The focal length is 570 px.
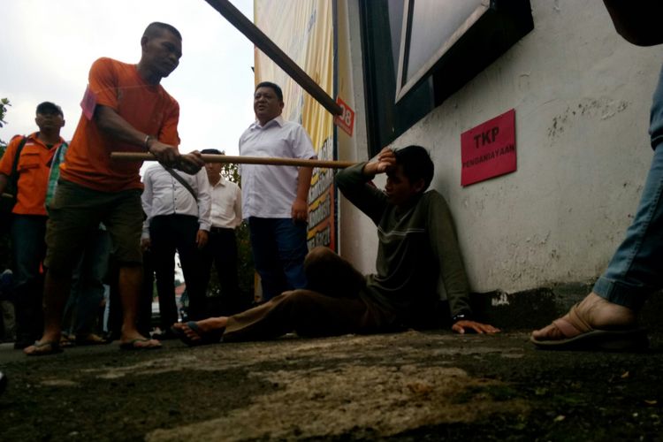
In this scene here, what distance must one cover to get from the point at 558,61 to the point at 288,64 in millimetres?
1967

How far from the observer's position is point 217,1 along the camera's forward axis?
353 cm

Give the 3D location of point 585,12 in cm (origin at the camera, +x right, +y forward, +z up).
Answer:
(86, 193, 70)

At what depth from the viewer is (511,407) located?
0.93 metres

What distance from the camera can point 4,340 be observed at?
8.70m

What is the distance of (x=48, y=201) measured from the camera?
10.7 ft

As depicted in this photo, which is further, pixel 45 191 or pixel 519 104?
pixel 45 191

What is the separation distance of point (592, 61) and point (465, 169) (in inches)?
33.2

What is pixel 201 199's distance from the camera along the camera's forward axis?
443cm

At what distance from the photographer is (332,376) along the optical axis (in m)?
1.29

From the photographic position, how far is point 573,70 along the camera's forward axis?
78.9 inches

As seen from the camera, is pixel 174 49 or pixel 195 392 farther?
pixel 174 49

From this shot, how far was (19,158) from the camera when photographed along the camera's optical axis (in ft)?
12.9

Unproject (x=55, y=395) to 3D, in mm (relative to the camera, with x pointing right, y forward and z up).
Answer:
(-608, 1261, -384)

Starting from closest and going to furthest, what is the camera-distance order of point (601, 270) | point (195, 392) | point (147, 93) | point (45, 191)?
point (195, 392), point (601, 270), point (147, 93), point (45, 191)

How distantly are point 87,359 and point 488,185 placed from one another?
177 centimetres

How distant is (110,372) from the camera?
161 cm

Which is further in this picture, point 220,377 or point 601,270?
point 601,270

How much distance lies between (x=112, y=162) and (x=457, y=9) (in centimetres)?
177

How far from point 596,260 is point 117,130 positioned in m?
2.12

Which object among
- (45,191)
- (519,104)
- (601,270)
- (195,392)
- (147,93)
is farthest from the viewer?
(45,191)

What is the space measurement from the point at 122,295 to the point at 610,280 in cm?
218

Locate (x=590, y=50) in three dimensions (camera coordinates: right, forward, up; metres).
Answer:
(0.87, 1.92, 0.57)
